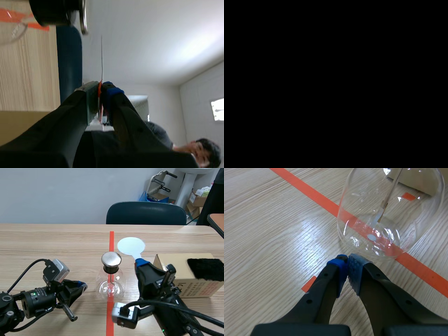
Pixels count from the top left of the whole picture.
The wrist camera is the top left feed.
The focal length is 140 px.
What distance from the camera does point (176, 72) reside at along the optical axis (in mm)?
2191

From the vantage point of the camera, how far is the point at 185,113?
255.9 cm

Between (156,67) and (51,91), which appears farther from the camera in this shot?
(156,67)

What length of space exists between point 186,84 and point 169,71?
65.5 centimetres

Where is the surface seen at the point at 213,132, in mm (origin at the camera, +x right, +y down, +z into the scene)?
(1416, 711, 1929)

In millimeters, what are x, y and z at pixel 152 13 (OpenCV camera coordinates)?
(326, -590, 1146)

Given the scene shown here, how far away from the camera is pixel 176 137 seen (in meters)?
2.491

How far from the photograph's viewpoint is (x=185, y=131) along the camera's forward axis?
2.528 m

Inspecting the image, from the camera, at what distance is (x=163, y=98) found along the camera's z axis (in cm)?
270.0

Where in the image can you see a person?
(196, 154)

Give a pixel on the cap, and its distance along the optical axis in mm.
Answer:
[55,12], 100 mm

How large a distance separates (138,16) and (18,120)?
4.030 feet

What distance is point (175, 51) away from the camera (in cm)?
166.1

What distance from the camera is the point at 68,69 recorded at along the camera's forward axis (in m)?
0.563

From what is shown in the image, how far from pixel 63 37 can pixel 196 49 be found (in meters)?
1.628

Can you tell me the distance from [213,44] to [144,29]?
2.785 ft

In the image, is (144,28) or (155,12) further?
(144,28)

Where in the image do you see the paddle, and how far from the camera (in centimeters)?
(101, 59), 187.3 centimeters

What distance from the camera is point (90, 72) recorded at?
7.366 feet

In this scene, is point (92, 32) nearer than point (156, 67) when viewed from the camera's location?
Yes
